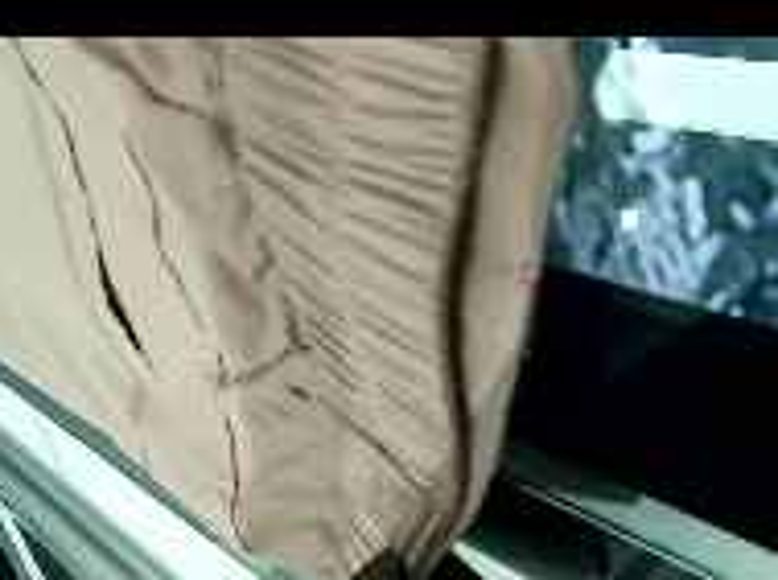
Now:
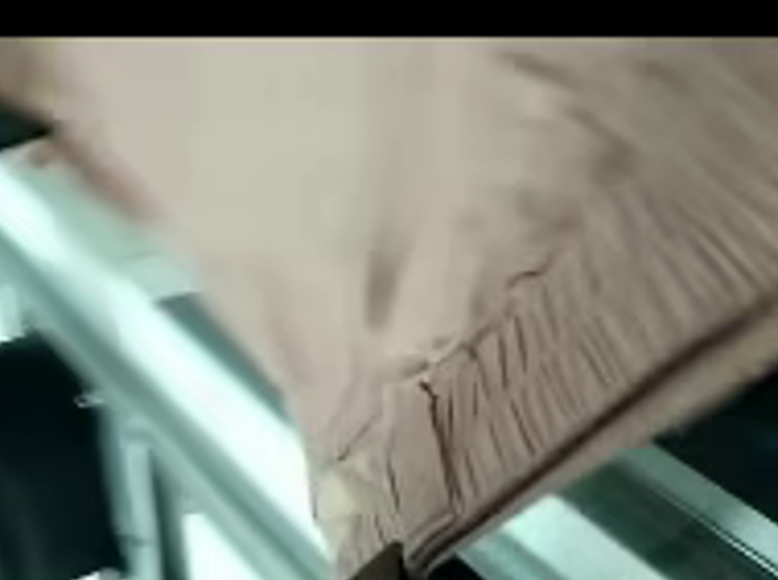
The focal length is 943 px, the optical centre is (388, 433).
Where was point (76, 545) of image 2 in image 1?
out of view
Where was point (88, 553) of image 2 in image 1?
out of view
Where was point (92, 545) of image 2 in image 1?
out of view
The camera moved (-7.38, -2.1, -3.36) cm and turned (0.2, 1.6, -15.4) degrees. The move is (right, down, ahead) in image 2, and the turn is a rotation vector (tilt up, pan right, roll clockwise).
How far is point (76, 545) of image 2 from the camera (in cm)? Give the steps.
Match in image 1: out of view, so can't triangulate
Estimated depth ≈ 59.8 cm
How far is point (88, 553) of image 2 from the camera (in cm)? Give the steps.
Match in image 1: out of view, so can't triangulate
Estimated depth ≈ 60.3 cm
